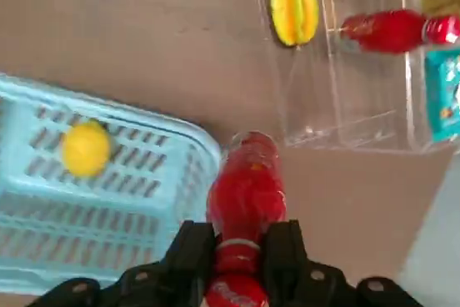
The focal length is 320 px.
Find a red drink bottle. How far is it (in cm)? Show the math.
Pixel: (397, 31)
Endpoints: (402, 10), (402, 52)
Span in the image = 52 - 10 = 42 px
Actual span: about 4.5 cm
Depth = focal length * actual span / span in the image = 320 * 4.5 / 42 = 34.3 cm
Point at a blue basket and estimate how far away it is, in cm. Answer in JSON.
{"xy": [63, 226], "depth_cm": 45.0}
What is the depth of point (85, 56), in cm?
47.1
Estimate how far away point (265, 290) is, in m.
0.12
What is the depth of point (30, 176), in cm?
49.5
